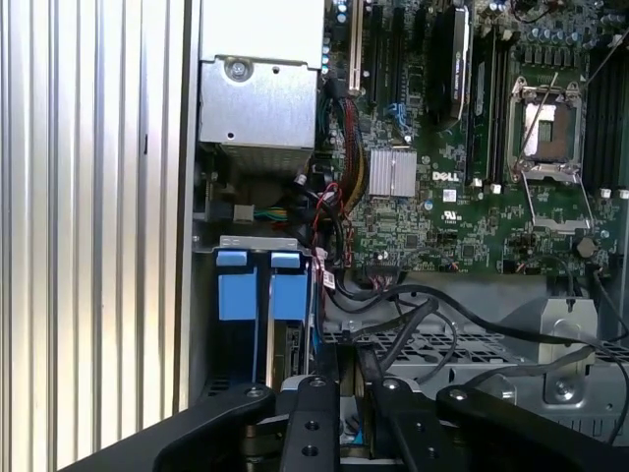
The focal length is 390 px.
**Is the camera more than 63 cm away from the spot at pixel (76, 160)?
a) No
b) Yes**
a

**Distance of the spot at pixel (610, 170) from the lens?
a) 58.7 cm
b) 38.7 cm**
b

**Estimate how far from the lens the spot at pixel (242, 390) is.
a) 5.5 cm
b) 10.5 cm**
b

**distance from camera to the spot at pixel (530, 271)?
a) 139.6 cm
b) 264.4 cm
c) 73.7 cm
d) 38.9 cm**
d

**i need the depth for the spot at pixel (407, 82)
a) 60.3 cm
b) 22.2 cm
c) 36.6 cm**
c

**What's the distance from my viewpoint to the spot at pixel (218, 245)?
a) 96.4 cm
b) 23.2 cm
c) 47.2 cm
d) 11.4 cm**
b

